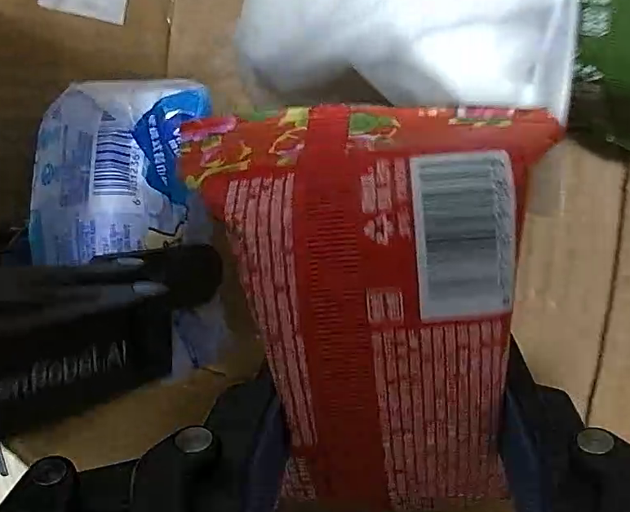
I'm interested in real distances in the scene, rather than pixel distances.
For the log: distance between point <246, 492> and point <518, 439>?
That's roughly 1.9 inches.
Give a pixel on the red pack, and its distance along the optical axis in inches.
<388, 289>, 3.2 inches
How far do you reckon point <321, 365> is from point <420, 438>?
Roughly 1.0 inches.
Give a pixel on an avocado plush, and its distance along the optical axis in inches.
I can't tell, because I don't see any avocado plush.
